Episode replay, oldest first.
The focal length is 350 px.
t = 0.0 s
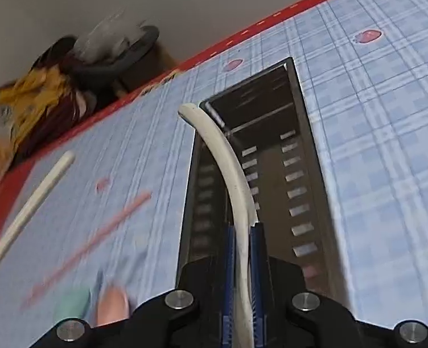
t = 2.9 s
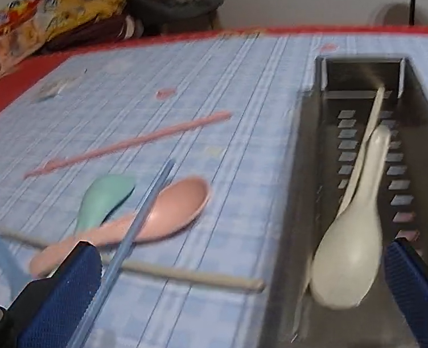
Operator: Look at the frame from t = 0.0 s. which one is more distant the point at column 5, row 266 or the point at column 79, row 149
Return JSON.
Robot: {"estimate": "point at column 79, row 149"}
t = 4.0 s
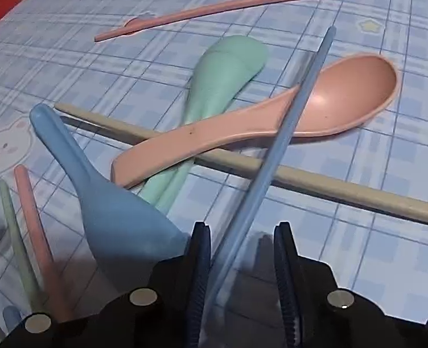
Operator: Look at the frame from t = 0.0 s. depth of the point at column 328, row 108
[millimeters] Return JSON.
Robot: {"estimate_mm": 278}
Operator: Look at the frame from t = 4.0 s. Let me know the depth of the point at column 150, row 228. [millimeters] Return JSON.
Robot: {"estimate_mm": 136}
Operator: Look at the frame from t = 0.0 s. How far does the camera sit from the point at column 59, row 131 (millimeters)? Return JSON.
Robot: {"estimate_mm": 864}
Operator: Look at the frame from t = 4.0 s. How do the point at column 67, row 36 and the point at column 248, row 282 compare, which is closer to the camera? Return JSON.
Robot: {"estimate": "point at column 248, row 282"}
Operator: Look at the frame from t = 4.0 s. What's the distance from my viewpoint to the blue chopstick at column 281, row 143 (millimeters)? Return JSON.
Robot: {"estimate_mm": 145}
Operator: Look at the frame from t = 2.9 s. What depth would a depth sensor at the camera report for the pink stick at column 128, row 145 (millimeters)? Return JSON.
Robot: {"estimate_mm": 339}
